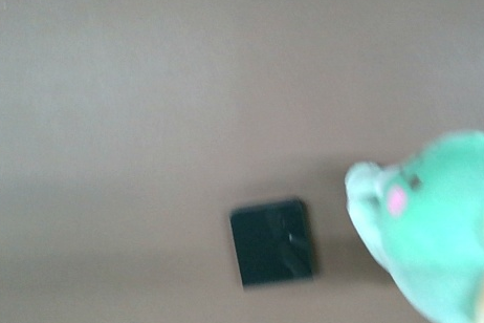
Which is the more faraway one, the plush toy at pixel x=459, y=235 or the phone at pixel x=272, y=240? the phone
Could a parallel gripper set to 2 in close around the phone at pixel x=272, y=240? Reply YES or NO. NO
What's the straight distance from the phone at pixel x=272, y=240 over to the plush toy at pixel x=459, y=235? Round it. 21 cm
